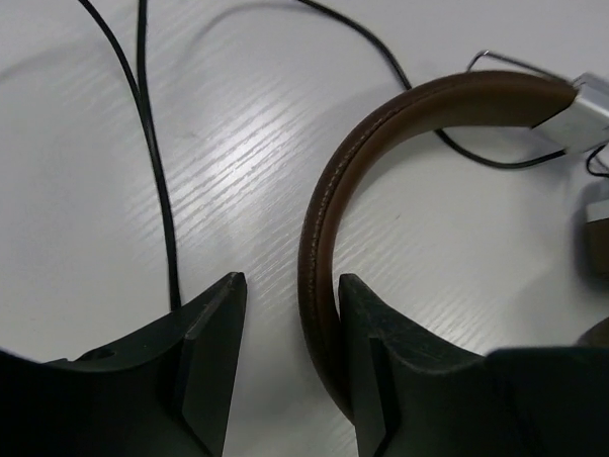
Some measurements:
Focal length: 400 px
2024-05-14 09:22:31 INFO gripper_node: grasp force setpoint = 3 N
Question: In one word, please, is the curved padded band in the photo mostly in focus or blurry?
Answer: Focused

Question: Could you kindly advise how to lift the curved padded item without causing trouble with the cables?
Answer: Grip the band gently; avoid snagging cables.

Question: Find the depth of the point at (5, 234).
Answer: 5.7 inches

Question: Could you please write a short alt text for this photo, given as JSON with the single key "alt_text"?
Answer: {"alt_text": "A curved brown headband and thin black cables on a pale surface, with two black gripper fingers in the foreground."}

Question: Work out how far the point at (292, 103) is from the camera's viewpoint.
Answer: 6.3 inches

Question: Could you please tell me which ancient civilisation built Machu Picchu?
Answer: The Inca civilisation

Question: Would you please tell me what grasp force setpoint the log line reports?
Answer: The log line reports a grasp force setpoint of 3 N.

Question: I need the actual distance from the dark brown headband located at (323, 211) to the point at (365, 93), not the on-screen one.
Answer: 2.5 inches

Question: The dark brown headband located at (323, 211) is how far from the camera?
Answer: 5.1 inches

